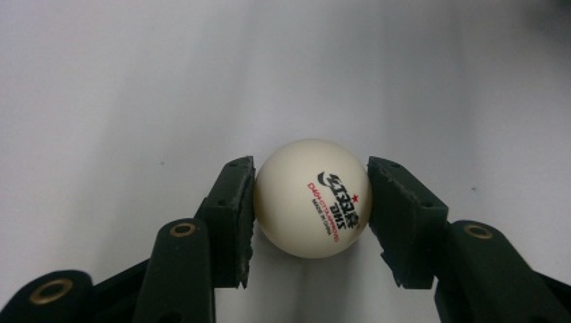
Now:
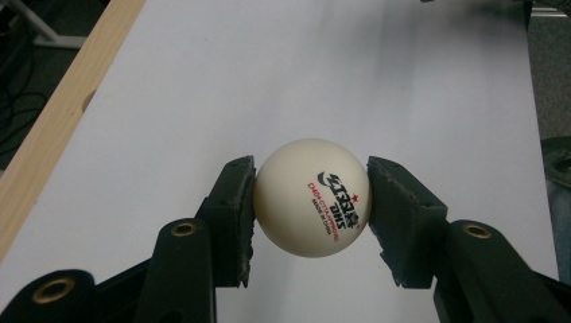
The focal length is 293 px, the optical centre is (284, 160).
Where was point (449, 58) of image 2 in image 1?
[557, 116]
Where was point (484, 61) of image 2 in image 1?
out of view
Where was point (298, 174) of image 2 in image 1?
moved
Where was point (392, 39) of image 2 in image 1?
[424, 67]
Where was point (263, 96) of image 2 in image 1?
[107, 228]
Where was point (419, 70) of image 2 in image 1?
[502, 147]
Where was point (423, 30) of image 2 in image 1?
[484, 48]
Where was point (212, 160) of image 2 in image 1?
out of view
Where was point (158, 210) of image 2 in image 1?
out of view
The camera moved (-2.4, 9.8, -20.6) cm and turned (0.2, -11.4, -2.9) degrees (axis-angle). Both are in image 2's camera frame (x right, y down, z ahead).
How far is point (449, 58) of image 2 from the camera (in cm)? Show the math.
Match in image 1: (557, 116)
Lens distortion: small
Without the rotation = (557, 116) rotated by (-0.2, 11.4, 2.9) degrees = (695, 125)
Shift in x = 695 - 449 = 246 px
Pixels from centre = 695 - 284 = 411 px
Depth = (focal length * move right - pixels from centre * move ahead) / shift = (293 * (-2.4) - 411 * (-20.6)) / 246 = (-703.2 - (-8466.6)) / 246 = 7763.4 / 246 = 31.6 cm
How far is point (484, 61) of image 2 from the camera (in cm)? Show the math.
Match in image 1: out of view, so can't triangulate
Depth by eye ~ 30.7 cm
